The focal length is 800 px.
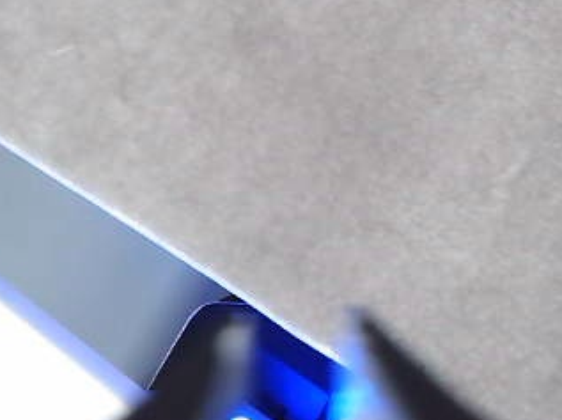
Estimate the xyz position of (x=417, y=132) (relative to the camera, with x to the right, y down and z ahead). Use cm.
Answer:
(4.4, -2.5, 25.7)

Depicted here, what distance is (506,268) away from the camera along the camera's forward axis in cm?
24.0

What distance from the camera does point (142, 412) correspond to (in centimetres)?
8.5

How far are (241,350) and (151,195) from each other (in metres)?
0.188

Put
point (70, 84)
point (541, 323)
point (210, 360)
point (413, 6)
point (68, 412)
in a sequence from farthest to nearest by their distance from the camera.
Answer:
point (70, 84) > point (68, 412) > point (413, 6) > point (541, 323) > point (210, 360)

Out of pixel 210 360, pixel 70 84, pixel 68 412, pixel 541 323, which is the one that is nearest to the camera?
pixel 210 360

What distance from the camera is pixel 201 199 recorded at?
283mm

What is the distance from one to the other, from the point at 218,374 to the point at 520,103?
17.8 cm

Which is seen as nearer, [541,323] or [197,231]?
[541,323]

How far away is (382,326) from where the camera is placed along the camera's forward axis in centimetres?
25.2

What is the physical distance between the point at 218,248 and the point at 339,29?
87 millimetres

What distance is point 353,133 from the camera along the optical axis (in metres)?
0.265

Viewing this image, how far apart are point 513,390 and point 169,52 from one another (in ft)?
0.556

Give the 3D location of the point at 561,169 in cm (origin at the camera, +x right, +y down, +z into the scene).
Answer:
(8.4, -1.2, 23.8)

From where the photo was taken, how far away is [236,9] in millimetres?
291

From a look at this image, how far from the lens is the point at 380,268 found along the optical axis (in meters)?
0.255

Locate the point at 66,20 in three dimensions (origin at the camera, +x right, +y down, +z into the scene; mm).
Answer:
(-86, -76, 320)

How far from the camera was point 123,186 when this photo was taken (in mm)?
296

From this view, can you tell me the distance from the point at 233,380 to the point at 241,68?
0.654 ft

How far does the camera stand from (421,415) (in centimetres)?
8.5

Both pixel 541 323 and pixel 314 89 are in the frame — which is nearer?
pixel 541 323

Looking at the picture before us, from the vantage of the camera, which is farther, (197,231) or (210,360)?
(197,231)

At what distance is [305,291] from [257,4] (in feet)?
0.348
